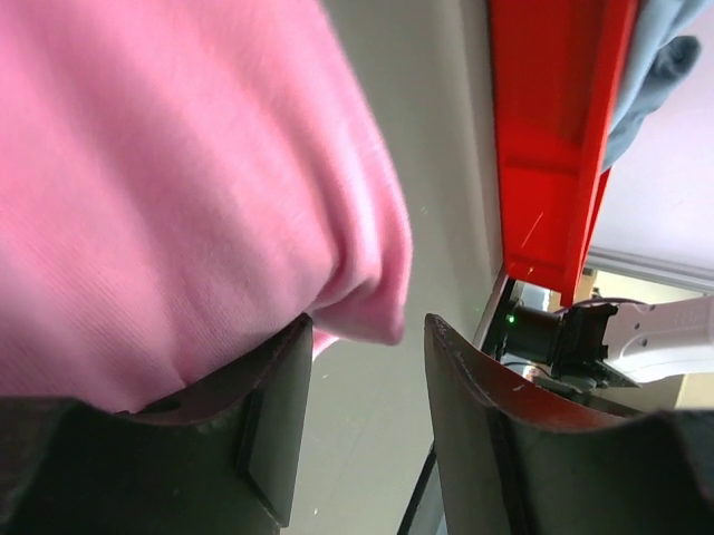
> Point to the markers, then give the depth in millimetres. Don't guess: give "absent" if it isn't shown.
absent
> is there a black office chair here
no
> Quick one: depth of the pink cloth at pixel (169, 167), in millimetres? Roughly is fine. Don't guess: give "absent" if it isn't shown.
90
